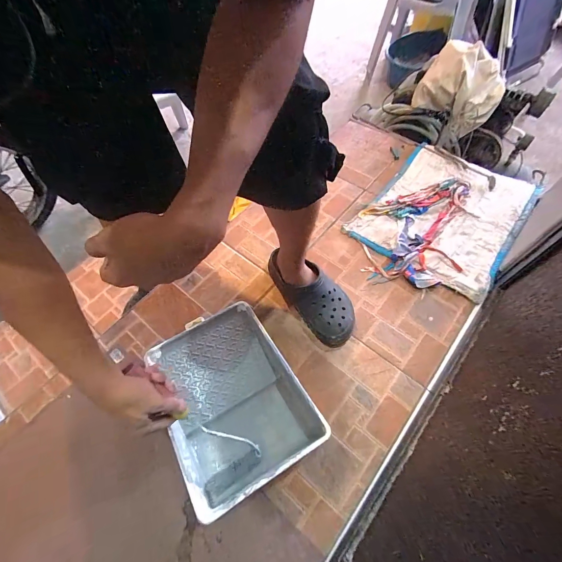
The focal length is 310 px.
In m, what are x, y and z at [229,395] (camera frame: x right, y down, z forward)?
(-0.103, 0.230, 0.620)

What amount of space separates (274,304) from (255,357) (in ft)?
0.484

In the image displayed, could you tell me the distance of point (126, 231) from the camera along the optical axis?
0.256 m

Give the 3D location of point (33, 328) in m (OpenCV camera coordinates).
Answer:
(-0.275, 0.053, 0.342)

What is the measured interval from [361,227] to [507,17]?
1.762 m

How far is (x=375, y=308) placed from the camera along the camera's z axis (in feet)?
2.404

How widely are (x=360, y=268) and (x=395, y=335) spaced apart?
0.188 m

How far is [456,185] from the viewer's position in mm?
881

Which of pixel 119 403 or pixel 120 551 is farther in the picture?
pixel 120 551

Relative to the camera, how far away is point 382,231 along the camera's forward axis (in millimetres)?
815

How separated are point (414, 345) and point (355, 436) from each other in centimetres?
23.7

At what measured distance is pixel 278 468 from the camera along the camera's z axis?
20.48 inches

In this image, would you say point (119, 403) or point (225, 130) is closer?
point (225, 130)

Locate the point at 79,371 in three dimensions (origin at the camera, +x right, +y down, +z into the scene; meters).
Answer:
(-0.238, 0.107, 0.363)

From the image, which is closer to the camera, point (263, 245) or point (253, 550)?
point (253, 550)

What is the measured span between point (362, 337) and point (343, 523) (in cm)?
34.2

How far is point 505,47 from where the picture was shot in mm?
1701

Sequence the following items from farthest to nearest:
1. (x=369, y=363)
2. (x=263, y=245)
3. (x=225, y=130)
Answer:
(x=263, y=245) → (x=369, y=363) → (x=225, y=130)

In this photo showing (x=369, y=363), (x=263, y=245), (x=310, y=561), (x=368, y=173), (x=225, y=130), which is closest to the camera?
(x=225, y=130)

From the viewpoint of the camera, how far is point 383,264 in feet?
2.571

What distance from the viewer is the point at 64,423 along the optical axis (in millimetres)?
619

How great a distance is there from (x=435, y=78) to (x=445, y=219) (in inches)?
18.68

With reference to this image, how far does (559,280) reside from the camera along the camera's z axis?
1.458 ft
